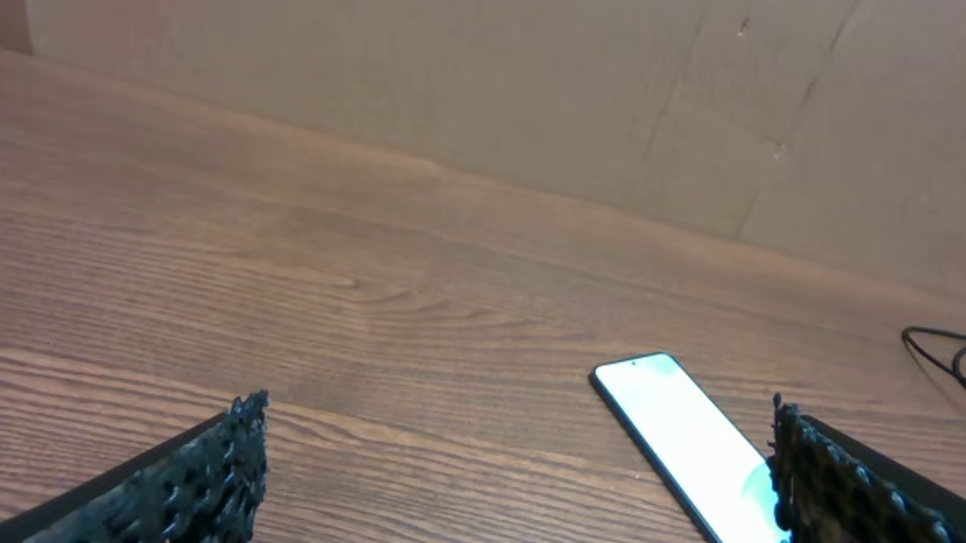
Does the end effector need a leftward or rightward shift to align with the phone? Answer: right
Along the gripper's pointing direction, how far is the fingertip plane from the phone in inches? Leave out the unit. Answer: 6.3
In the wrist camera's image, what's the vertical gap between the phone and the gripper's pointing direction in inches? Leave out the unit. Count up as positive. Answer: -7.4
